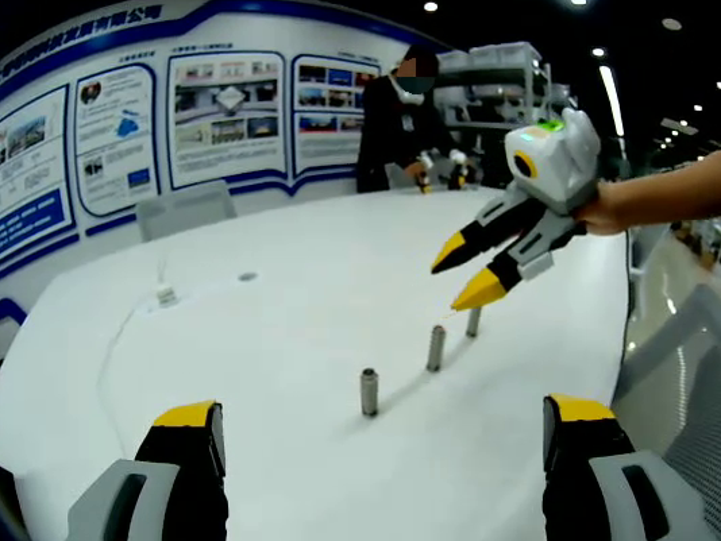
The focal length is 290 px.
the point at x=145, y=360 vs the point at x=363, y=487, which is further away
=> the point at x=145, y=360
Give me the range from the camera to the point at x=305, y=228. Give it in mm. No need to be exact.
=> roughly 839 mm
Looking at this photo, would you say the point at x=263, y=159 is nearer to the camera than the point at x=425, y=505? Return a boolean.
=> false
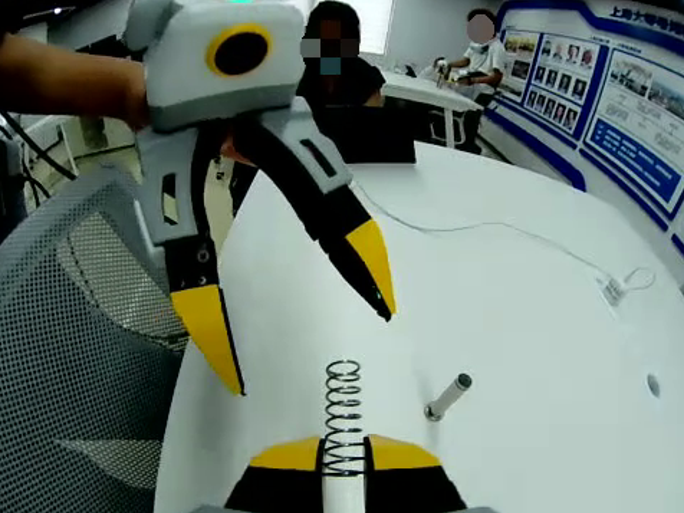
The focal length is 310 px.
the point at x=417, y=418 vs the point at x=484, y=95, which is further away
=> the point at x=484, y=95
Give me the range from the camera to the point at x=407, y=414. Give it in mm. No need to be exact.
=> roughly 209 mm
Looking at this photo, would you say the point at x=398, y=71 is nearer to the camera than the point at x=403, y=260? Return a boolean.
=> false
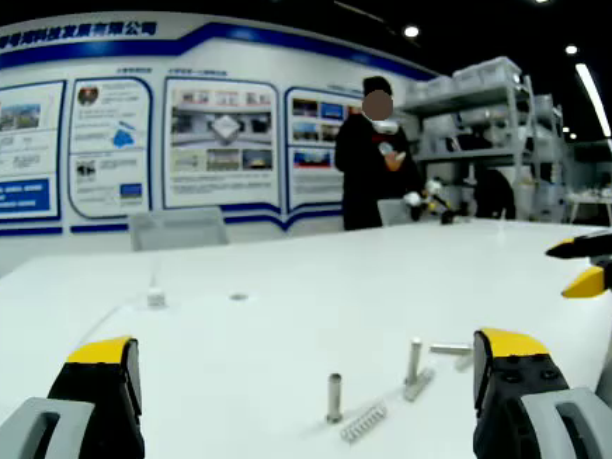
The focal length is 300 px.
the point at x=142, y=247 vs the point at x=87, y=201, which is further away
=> the point at x=87, y=201
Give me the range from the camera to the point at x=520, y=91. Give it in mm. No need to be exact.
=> roughly 1972 mm
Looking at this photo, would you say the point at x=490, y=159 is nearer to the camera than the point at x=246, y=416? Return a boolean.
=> false
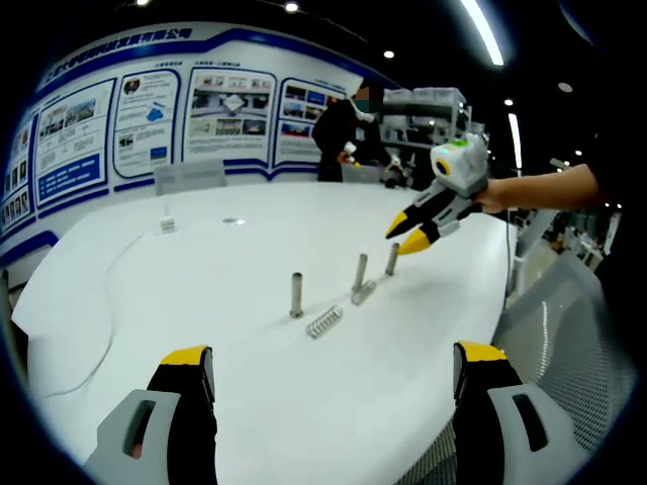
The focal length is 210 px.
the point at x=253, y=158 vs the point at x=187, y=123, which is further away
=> the point at x=253, y=158
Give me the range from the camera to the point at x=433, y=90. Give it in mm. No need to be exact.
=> roughly 1846 mm
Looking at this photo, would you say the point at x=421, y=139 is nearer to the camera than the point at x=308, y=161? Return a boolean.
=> true
